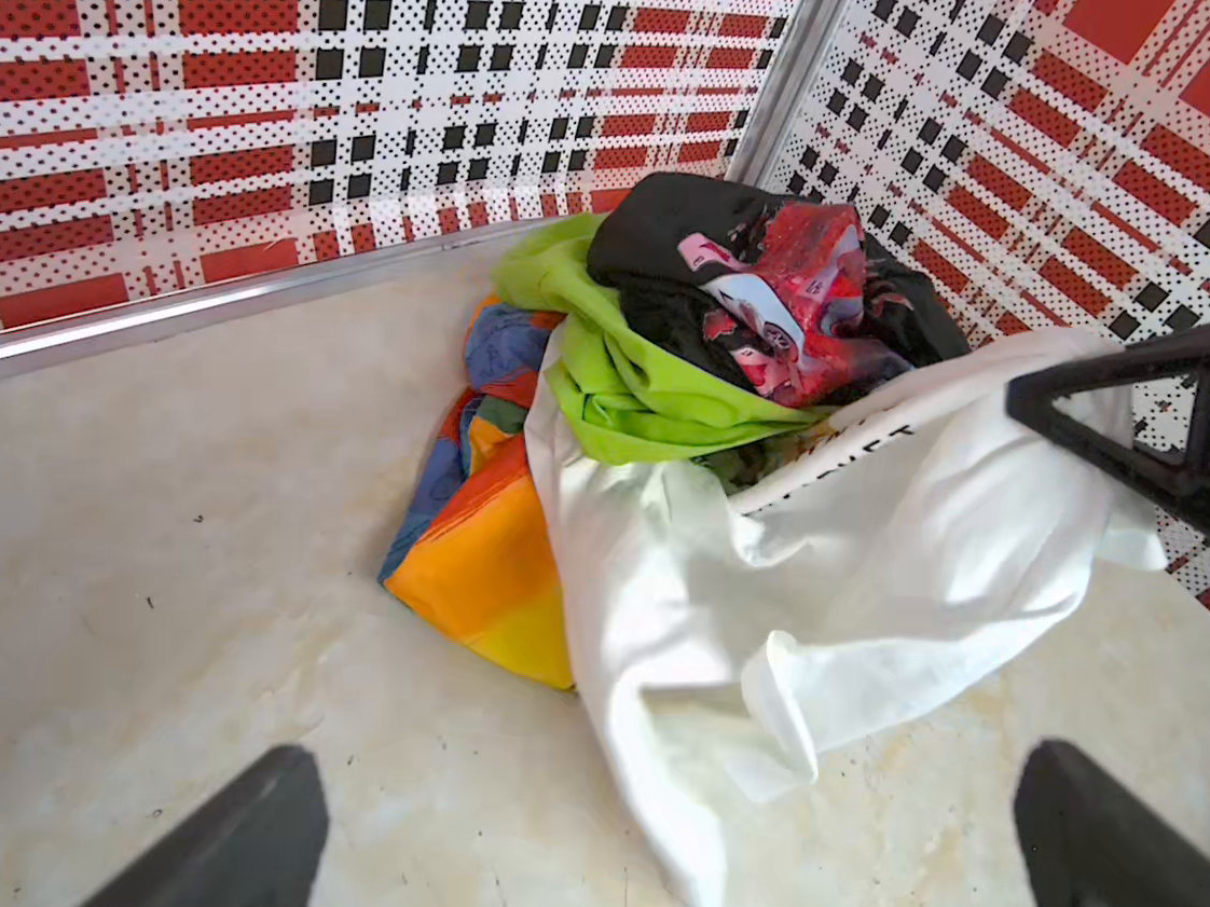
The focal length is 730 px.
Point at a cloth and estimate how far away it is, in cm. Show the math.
Position in the image: (903, 538)
Opposite edges: (571, 662), (1156, 542)
Size in the image = √((1156 − 571)² + (662 − 542)²) = 597 px
Actual size ≈ 24.0 cm
Distance = focal length × actual size ÷ size in the image = 730 × 24.0 ÷ 597 = 29.3 cm
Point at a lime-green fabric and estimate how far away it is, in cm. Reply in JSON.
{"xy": [644, 409], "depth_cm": 36.7}
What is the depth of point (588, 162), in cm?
73.2
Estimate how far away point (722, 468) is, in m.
0.386
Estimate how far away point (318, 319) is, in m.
0.518
